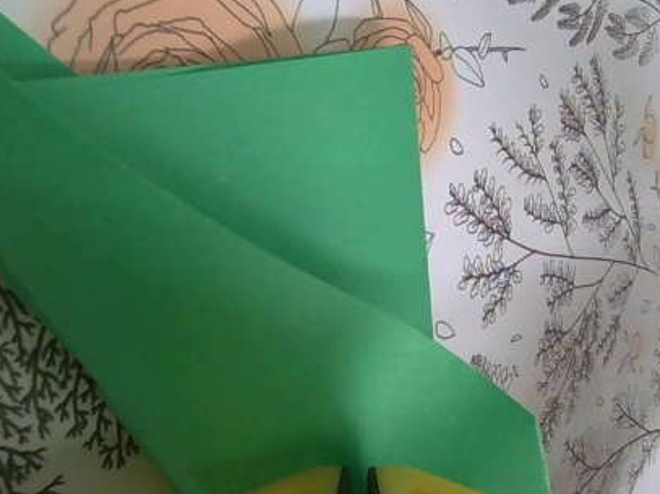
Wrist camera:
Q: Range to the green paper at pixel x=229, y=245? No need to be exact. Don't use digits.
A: Eight centimetres.
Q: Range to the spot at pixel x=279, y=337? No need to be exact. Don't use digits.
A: Eight centimetres.
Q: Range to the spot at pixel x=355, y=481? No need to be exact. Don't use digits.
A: Nine centimetres.
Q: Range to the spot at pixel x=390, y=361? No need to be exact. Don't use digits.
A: Nine centimetres.
